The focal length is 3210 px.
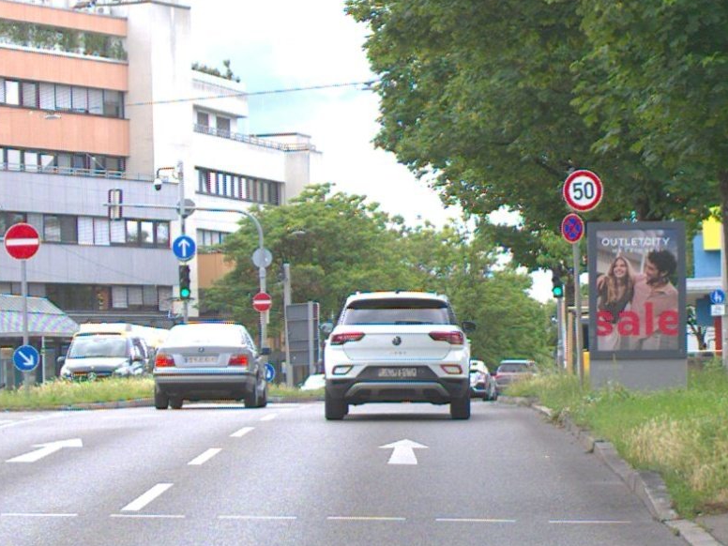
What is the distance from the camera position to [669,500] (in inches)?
881

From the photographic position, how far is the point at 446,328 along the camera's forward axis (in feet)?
124

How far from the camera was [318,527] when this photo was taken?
1990 centimetres

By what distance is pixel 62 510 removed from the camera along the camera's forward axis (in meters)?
21.0

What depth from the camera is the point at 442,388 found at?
37875 millimetres

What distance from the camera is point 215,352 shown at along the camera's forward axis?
49.8 meters

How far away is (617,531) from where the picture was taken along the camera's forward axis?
1978 centimetres

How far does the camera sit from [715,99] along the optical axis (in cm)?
2353

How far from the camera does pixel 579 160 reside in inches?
2277
